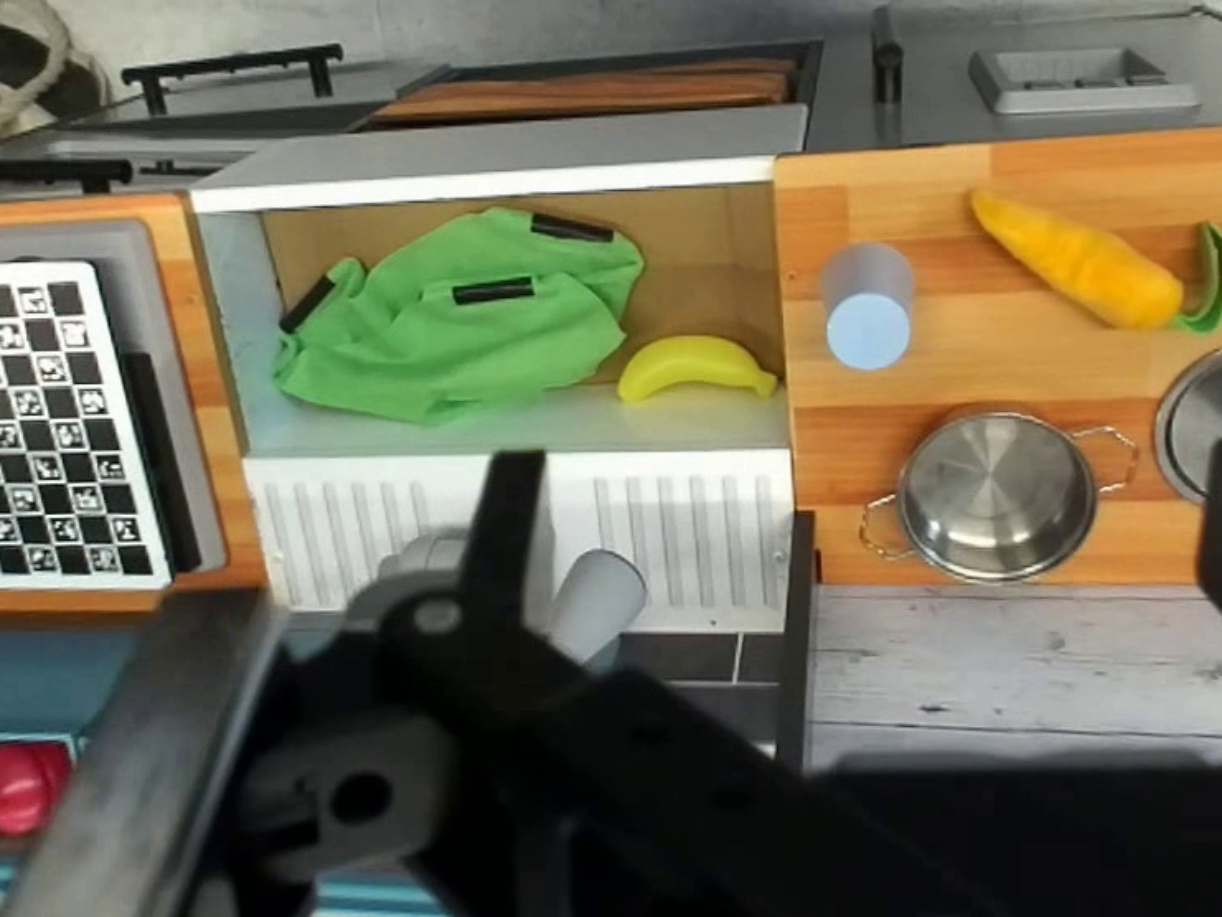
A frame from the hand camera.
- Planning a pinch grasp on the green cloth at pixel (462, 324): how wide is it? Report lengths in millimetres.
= 115
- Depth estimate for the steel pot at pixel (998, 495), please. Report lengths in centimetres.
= 65
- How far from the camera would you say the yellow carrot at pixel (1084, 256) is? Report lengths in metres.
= 0.56
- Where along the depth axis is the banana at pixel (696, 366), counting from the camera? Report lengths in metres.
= 0.75
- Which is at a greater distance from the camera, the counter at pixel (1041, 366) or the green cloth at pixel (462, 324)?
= green cloth
